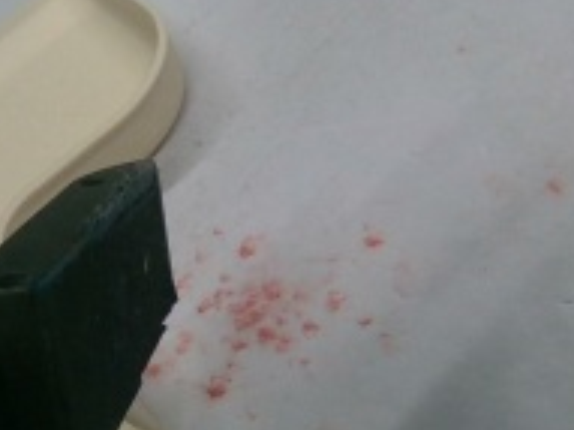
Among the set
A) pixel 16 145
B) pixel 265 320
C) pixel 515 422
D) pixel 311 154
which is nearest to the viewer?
pixel 515 422

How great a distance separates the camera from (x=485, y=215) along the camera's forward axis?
153 mm

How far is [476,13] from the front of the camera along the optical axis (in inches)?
7.43

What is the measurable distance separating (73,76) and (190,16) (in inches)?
1.69

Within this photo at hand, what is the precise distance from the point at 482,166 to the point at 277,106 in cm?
6.3

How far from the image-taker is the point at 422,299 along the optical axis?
5.78 inches

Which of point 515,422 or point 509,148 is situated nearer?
point 515,422

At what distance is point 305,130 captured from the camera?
184 millimetres

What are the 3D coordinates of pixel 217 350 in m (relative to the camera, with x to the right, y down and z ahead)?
(-0.016, 0.032, 0.156)

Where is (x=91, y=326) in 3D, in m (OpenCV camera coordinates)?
(-0.024, 0.014, 0.085)

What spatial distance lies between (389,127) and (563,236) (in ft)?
0.182

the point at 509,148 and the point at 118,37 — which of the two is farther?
the point at 118,37

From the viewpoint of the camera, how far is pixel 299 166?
0.178 metres

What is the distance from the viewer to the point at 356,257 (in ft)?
0.518

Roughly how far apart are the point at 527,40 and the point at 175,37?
0.112 m

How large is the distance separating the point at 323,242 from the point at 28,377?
95 millimetres

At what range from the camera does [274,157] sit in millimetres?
182

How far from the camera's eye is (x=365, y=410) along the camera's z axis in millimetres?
137

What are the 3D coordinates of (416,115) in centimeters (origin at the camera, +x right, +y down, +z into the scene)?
(3.5, -2.7, 17.5)

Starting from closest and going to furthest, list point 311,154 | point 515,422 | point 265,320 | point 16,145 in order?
point 515,422 < point 265,320 < point 311,154 < point 16,145

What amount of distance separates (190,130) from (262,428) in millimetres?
92

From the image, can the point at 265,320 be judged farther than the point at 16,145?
No

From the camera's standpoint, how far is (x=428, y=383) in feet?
0.447
